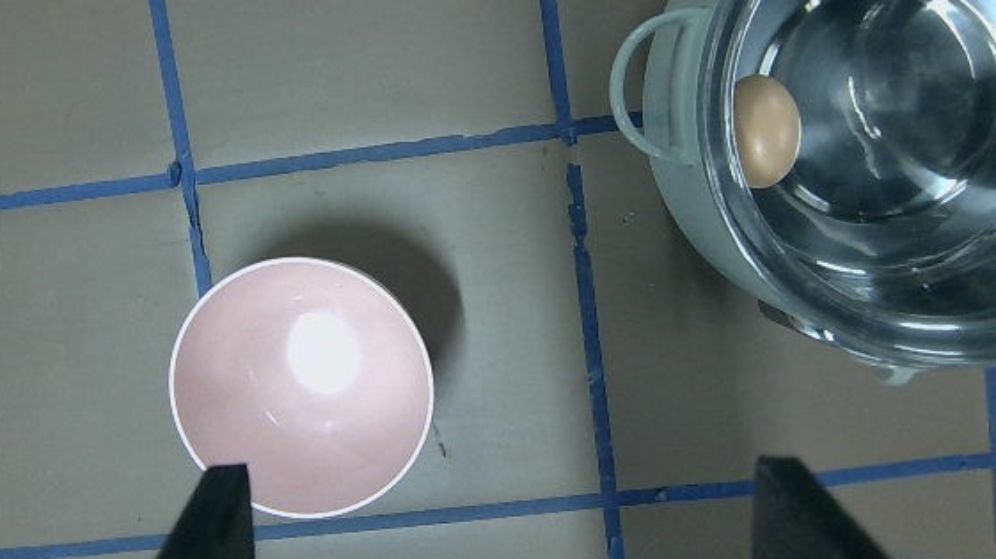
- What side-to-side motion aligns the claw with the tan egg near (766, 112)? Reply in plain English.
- The lateral move that lines the hand up with the tan egg near (766, 112) is 6.1 inches right.
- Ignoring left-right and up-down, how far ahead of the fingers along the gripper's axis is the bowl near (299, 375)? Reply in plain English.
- Projected onto the approach axis, the distance from the fingertips to the bowl near (299, 375) comes to 13.9 inches.
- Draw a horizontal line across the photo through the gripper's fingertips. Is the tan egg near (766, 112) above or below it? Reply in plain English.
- In the photo, the tan egg near (766, 112) is above the gripper's fingertips.
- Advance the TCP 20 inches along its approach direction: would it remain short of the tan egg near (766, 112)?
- no
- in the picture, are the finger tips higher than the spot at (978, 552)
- Yes.
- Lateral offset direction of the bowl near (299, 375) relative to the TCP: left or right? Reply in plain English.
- Relative to my fingers, the bowl near (299, 375) is on my left.
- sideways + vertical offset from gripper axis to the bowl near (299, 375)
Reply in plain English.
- Aligning the claw with the bowl near (299, 375) in the gripper's own frame takes 3.9 inches left and 4.0 inches down.
